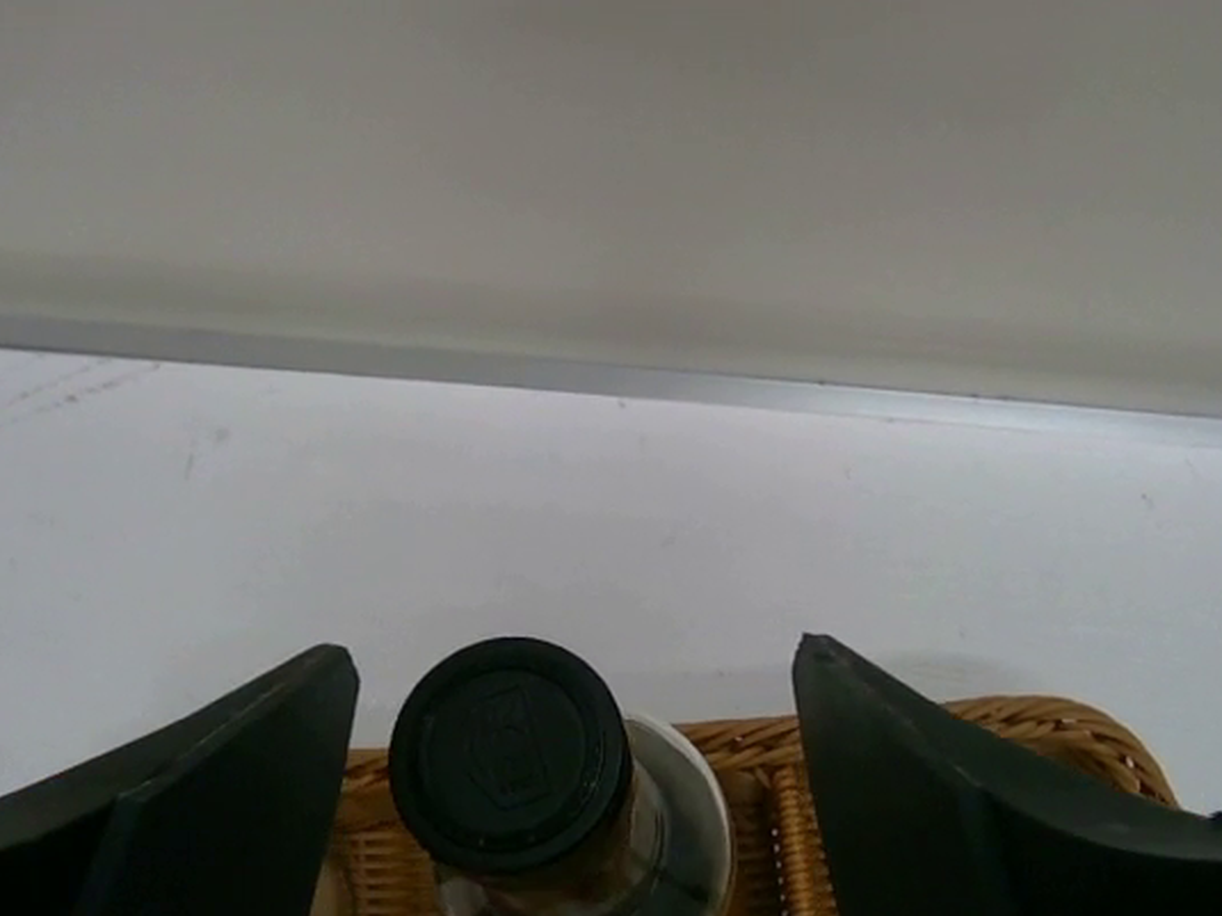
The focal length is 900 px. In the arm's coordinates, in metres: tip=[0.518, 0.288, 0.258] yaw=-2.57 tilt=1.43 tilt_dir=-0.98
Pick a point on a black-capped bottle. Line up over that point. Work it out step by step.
Black-capped bottle: pixel (512, 754)
Going straight down, the gripper lands at: (654, 912)
Gap right in the image ≈ -0.003 m
Gap up in the image ≈ -0.025 m (as if seen from straight overhead; perspective puts the point's pixel above the landing spot)
Image right, in the arm's axes = (cos(yaw), sin(yaw)) = (cos(-2.57), sin(-2.57)) = (-0.841, -0.541)
Image up, in the arm's axes = (-sin(yaw), cos(yaw)) = (0.541, -0.841)
Move = gap right × image right + gap up × image up = -0.003 × (-0.841, -0.541) + (-0.025) × (0.541, -0.841) = (-0.011, 0.023) m
Target = tip + move = (0.518, 0.288) + (-0.011, 0.023) = (0.507, 0.311) m
Distance to move = √((-0.011)² + 0.023²) = 0.025 m
Already lined up (within 0.02 m)? 0.025 ≥ 0.02, so no
